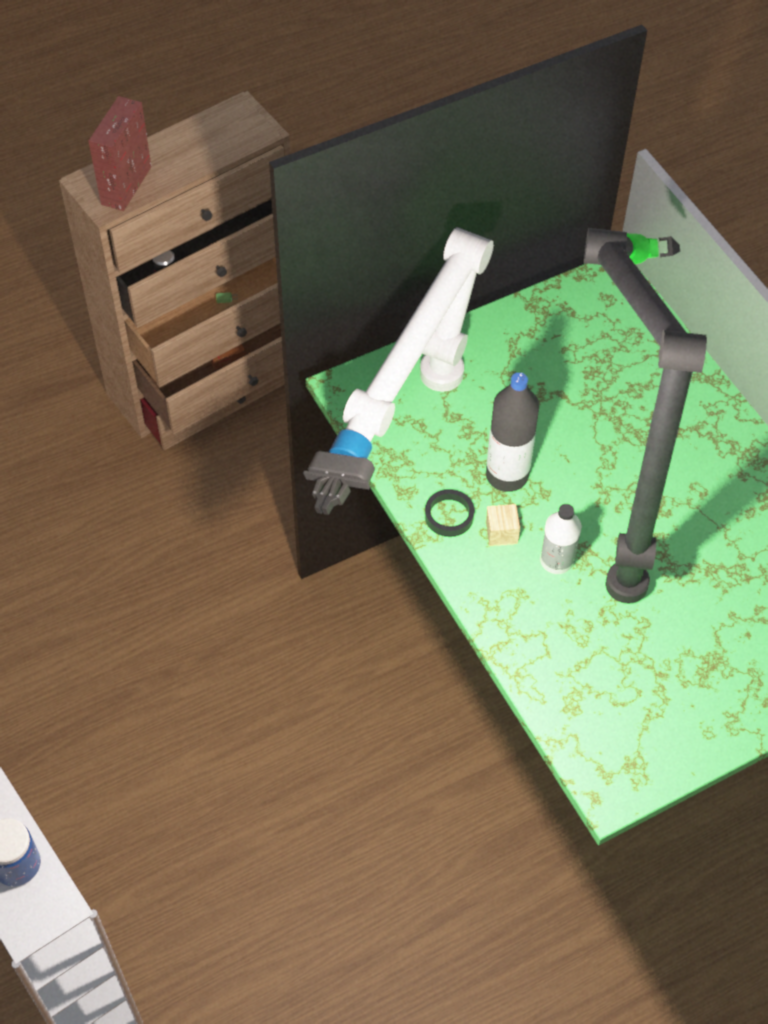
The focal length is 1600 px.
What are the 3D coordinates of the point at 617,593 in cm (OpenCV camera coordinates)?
(44.4, 15.5, 304.8)

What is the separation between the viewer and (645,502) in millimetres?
2841

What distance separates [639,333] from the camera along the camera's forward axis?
11.273 ft

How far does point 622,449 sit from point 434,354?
430 millimetres

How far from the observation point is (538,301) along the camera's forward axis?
3483 mm

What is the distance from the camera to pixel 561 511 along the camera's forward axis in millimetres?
2975

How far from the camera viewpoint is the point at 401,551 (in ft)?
13.849

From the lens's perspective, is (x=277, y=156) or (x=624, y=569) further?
(x=277, y=156)

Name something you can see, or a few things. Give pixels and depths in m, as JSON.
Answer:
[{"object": "bottle", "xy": [560, 540], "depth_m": 3.005}, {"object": "block", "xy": [502, 525], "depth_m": 3.099}]

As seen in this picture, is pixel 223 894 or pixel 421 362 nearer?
pixel 421 362

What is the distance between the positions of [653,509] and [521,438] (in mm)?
327

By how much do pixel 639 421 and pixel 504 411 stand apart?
42.2cm

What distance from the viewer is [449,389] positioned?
3.340 metres

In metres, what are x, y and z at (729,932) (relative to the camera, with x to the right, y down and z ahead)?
(0.791, 0.962, 3.669)

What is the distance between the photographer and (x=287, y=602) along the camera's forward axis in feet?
13.562

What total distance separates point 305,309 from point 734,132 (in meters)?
2.328

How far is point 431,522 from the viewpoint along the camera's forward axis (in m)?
3.139

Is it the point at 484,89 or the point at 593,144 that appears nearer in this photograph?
the point at 484,89
